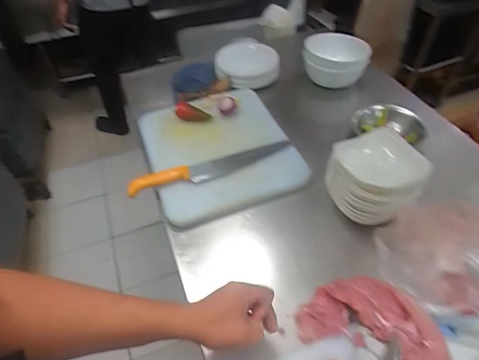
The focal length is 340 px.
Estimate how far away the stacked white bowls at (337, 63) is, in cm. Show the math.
Edge pixels: (302, 54), (372, 54)
Actual span across the line of sight ≈ 21.9 cm
Apparent span = 372 - 302 = 70 px
Depth = focal length × actual span / apparent span = 340 × 21.9 / 70 = 106.4 cm
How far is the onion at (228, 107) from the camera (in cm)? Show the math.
Edge pixels: (227, 95), (227, 116)
Actual span across the line of sight ≈ 5.5 cm
Apparent span = 116 - 95 = 21 px
Depth = focal length × actual span / apparent span = 340 × 5.5 / 21 = 89.0 cm
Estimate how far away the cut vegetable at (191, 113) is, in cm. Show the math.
Edge pixels: (176, 104), (208, 120)
Actual span across the line of sight ≈ 9.7 cm
Apparent span = √((208 - 176)² + (120 - 104)²) = 36 px
Depth = focal length × actual span / apparent span = 340 × 9.7 / 36 = 91.6 cm
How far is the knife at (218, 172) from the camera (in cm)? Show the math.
Edge pixels: (128, 185), (288, 145)
Actual span across the line of sight ≈ 37.9 cm
Apparent span = √((288 - 128)² + (185 - 145)²) = 165 px
Depth = focal length × actual span / apparent span = 340 × 37.9 / 165 = 78.1 cm
